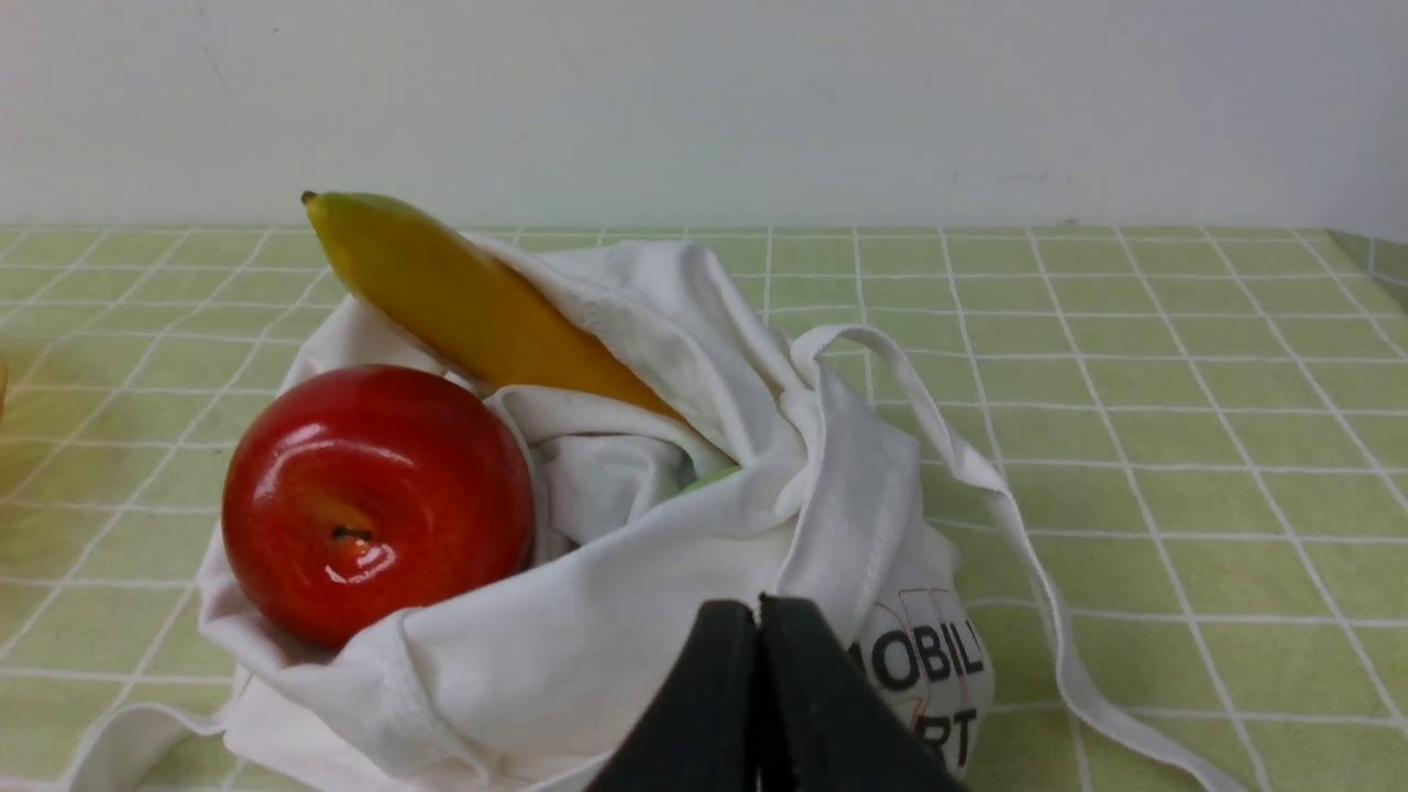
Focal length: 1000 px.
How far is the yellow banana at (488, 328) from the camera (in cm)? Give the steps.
Real size: about 3.4 cm
Edges: (459, 373), (524, 276)
Size in the image = sqrt((524 - 459)^2 + (373 - 276)^2) = 117 px
Distance = focal length * real size / size in the image = 1000 * 3.4 / 117 = 29.1 cm
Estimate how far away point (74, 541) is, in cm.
34.0
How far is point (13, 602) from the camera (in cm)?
31.9
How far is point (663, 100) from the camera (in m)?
0.505
